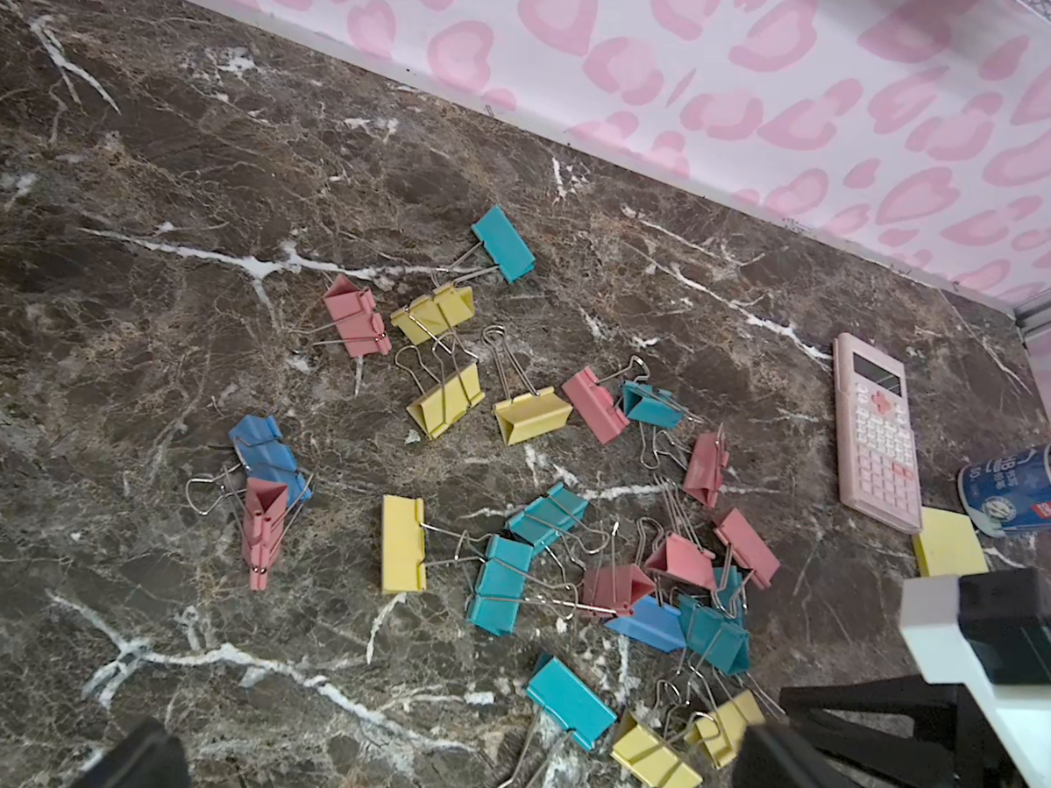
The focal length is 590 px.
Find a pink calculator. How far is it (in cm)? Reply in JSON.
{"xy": [874, 418], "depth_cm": 52.8}
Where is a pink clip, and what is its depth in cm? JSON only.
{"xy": [587, 396], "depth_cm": 42.5}
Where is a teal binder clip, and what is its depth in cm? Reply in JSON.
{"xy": [646, 404], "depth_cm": 43.1}
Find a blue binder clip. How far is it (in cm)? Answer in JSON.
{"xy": [558, 689], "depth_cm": 34.9}
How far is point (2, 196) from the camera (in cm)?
34.1
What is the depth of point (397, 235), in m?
0.432
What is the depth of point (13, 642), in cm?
27.4
